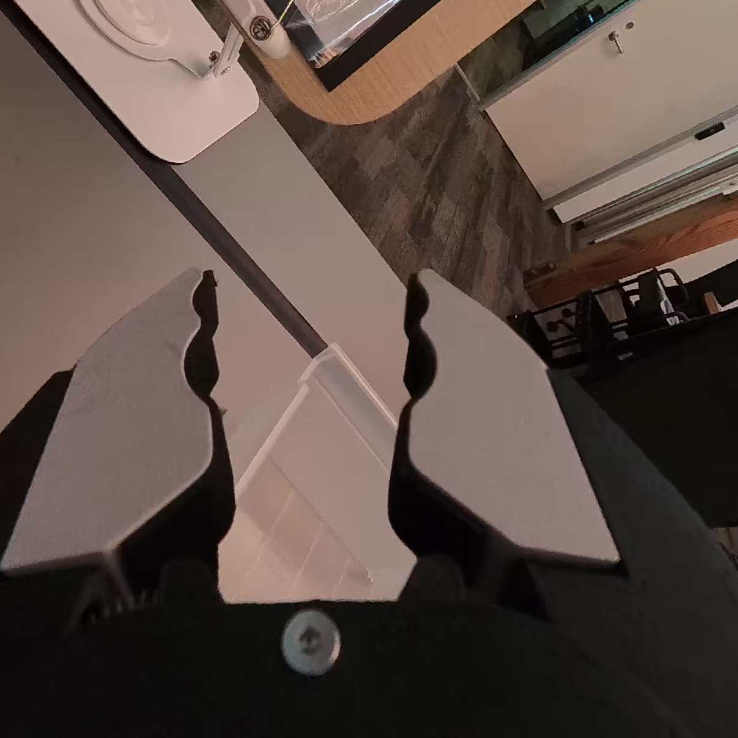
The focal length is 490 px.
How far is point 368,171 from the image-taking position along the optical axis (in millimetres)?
2003

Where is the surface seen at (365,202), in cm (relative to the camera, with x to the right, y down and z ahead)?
(-2.2, -67.9, 190.7)

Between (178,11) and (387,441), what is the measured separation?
1.289 ft

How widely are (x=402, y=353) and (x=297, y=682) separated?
0.463 meters

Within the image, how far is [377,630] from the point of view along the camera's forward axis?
2.20 inches

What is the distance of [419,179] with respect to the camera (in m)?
2.357

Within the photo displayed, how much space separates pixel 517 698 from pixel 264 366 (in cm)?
32.4

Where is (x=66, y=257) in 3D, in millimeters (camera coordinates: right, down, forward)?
(-176, -65, 261)

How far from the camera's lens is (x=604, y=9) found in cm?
328.8

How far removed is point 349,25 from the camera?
242 millimetres

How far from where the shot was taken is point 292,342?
0.390 meters

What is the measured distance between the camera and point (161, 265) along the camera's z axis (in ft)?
1.020

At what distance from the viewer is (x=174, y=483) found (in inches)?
2.81

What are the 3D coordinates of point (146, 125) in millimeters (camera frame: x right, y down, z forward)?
(-162, -177, 320)

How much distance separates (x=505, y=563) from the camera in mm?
69
